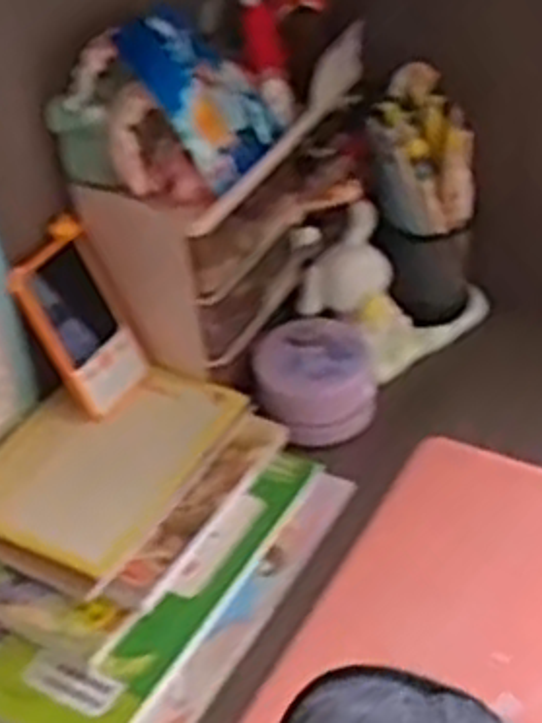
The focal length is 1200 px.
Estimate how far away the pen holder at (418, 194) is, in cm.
87.5
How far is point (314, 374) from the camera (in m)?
0.83
